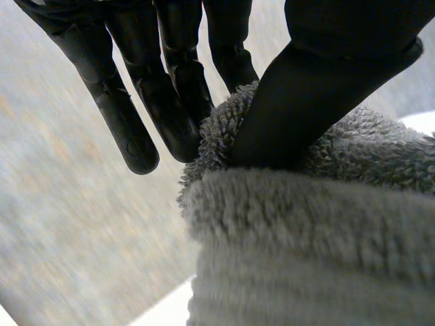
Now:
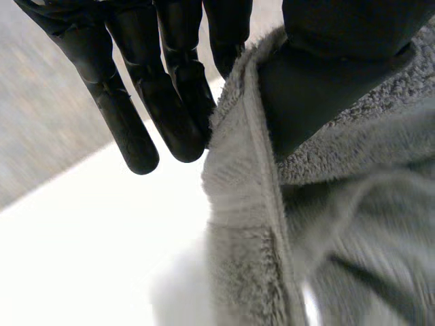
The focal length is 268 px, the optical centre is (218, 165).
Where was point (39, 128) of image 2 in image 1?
[135, 272]
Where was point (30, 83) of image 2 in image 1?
[132, 237]
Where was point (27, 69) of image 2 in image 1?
[131, 227]
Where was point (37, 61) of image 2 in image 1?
[138, 220]
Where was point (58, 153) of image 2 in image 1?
[148, 292]
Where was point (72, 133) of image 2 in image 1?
[160, 274]
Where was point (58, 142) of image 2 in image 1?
[149, 282]
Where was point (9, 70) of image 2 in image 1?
[119, 230]
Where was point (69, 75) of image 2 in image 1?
[160, 227]
